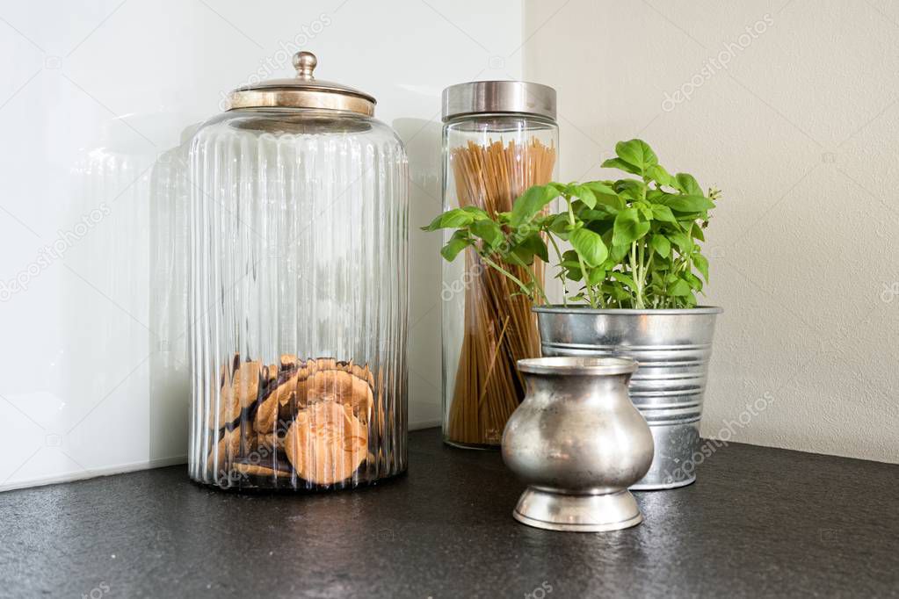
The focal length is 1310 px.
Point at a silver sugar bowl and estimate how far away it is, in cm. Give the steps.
Position in the image: (578, 443)
Opposite edges: (575, 357), (580, 530)
Apparent size = √((580 − 575)² + (530 − 357)²) = 173 px
True size ≈ 11.2 cm
Depth = focal length × true size / apparent size = 1310 × 11.2 / 173 = 84.8 cm
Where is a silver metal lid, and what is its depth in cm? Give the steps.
Position in the image: (303, 91)
Opposite edges: (231, 91), (373, 97)
Apparent size = √((373 − 231)² + (97 − 91)²) = 142 px
True size ≈ 10.3 cm
Depth = focal length × true size / apparent size = 1310 × 10.3 / 142 = 95.0 cm
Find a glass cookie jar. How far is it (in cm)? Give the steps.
Position in the image: (296, 289)
Opposite edges: (296, 490), (300, 52)
Apparent size = √((300 − 296)² + (490 − 52)²) = 438 px
True size ≈ 32.7 cm
Depth = focal length × true size / apparent size = 1310 × 32.7 / 438 = 97.8 cm
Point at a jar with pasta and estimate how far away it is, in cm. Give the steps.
Position in the image: (471, 288)
Opposite edges: (476, 447), (503, 81)
Apparent size = √((503 − 476)² + (447 − 81)²) = 367 px
True size ≈ 31.2 cm
Depth = focal length × true size / apparent size = 1310 × 31.2 / 367 = 111.4 cm
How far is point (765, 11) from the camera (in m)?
1.127
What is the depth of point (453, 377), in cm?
112.8
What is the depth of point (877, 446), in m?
1.059
